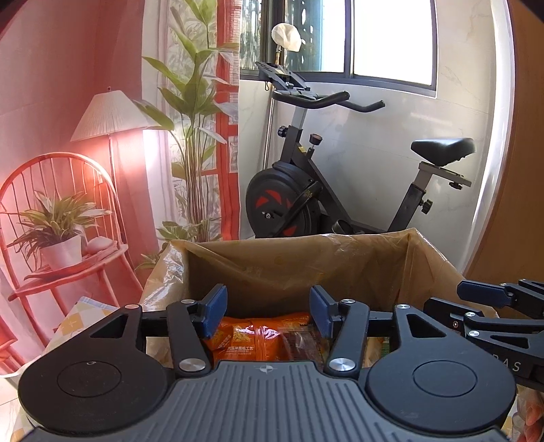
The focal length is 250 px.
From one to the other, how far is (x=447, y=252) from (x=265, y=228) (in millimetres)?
923

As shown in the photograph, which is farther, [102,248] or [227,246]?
[102,248]

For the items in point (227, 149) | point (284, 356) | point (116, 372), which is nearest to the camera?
point (116, 372)

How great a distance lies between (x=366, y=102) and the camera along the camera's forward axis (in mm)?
1017

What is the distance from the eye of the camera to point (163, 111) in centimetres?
66.0

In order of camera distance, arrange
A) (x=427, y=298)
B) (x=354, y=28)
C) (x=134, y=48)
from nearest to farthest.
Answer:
(x=427, y=298) < (x=134, y=48) < (x=354, y=28)

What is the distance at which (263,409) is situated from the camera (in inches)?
1.77

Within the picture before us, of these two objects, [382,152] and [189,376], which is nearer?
[189,376]

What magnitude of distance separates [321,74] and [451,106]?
0.741 m

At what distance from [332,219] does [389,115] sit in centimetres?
55.1

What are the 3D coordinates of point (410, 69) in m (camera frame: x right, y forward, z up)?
(0.696, 0.908, 0.783)

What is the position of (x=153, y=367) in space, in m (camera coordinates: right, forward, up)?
(-0.030, 0.056, -0.037)

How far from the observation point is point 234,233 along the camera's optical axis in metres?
1.093

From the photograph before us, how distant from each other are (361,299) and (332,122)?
1.118 metres

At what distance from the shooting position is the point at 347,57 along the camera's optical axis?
1.087 metres

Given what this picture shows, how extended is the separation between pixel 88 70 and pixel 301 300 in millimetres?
716

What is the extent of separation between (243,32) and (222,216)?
119.9 centimetres

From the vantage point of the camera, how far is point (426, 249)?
0.841ft

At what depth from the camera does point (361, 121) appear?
1.079 meters

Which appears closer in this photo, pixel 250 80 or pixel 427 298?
pixel 427 298

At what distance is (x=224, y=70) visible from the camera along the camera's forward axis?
75.2 centimetres

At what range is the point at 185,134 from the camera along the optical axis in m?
0.751

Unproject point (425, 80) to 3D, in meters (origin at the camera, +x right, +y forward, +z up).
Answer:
(0.752, 0.873, 0.710)
